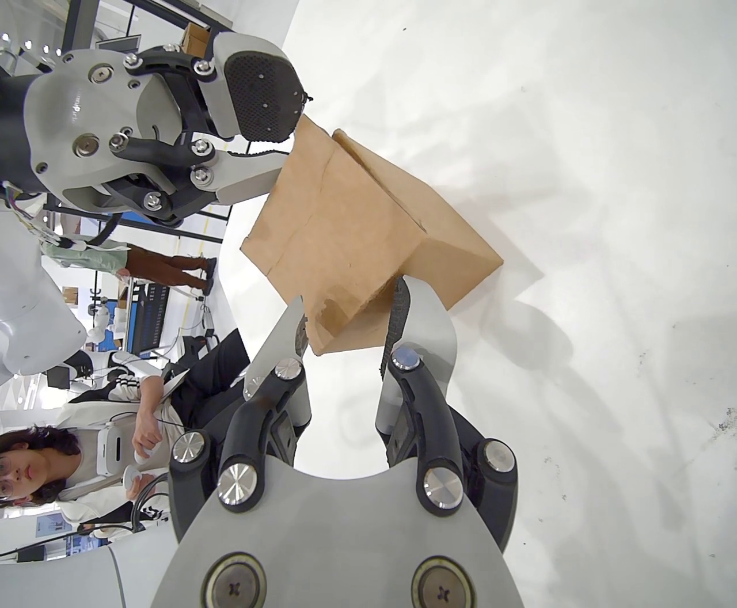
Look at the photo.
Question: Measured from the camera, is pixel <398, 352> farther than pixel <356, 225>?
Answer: Nope

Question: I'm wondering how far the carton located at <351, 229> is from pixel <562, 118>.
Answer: Around 5.0 in

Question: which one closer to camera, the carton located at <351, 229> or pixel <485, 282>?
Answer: The carton located at <351, 229>

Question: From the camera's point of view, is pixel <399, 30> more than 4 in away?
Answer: Yep

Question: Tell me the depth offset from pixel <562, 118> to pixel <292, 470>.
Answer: Around -2.6 in

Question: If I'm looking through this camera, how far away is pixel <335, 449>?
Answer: Around 9.5 in

